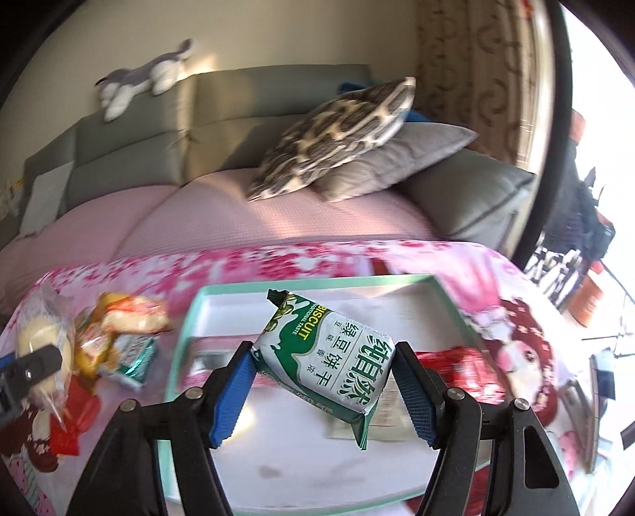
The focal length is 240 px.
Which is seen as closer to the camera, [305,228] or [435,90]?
[305,228]

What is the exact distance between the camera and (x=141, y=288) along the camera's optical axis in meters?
0.289

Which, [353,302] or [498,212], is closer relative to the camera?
[353,302]

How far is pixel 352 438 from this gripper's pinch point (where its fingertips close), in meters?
0.102

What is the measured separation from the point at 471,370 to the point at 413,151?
0.477 metres

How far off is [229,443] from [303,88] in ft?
3.570

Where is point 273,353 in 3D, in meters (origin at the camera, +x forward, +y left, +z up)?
(0.102, 0.021, -0.032)

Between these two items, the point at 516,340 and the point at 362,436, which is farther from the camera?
the point at 516,340

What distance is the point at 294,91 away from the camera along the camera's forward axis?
757mm

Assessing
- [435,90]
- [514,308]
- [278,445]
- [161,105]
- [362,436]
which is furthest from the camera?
[435,90]

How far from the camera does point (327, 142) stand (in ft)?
1.394

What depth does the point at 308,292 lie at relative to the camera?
0.931 ft

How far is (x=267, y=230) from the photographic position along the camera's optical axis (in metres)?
0.429

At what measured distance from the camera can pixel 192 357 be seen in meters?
0.183

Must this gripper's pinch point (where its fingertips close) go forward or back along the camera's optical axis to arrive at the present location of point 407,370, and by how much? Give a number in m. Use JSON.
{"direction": "back", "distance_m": 0.036}

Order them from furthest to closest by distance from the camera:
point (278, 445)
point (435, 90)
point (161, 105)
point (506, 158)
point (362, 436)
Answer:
point (435, 90) → point (161, 105) → point (506, 158) → point (278, 445) → point (362, 436)

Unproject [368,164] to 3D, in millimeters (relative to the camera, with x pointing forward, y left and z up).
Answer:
(477, -100, 250)

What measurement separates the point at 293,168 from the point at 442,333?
1.352ft

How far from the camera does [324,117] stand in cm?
41.8

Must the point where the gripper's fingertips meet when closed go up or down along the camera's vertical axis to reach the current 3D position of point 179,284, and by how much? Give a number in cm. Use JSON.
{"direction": "up", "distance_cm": 3.1}

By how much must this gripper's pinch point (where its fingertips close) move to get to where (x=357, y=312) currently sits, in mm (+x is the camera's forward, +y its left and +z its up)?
(149, -40, -1)

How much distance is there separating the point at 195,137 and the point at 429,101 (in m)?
1.125

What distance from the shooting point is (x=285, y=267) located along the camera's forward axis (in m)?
0.336

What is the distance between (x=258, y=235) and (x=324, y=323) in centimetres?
34.3

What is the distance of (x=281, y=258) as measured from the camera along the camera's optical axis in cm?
35.0

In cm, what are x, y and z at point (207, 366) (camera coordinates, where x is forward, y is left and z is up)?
(17.9, 9.5, -7.2)

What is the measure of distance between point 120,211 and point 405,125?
33.76 inches
